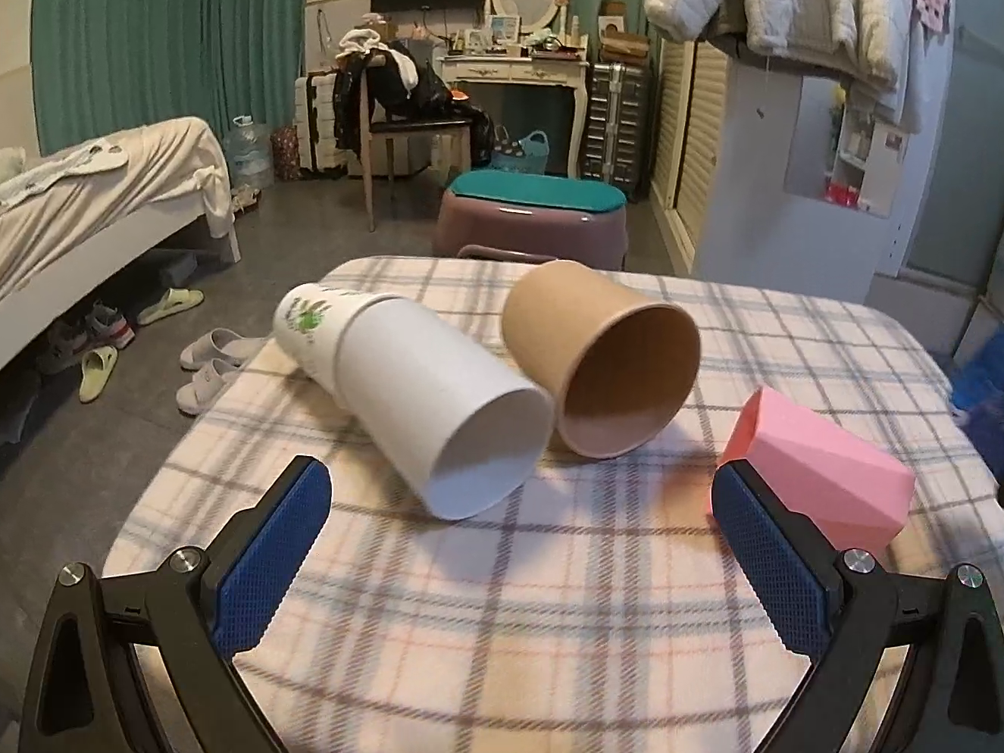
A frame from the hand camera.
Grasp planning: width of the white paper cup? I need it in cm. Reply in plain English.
Around 6.5 centimeters across.
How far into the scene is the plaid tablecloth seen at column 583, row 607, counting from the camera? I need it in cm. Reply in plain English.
16.9 centimeters.
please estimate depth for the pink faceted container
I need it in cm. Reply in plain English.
Approximately 16.4 centimeters.
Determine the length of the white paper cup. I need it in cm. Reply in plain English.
Probably 11.4 centimeters.
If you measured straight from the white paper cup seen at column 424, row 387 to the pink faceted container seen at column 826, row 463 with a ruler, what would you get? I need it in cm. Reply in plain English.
I'd say 17.6 centimeters.
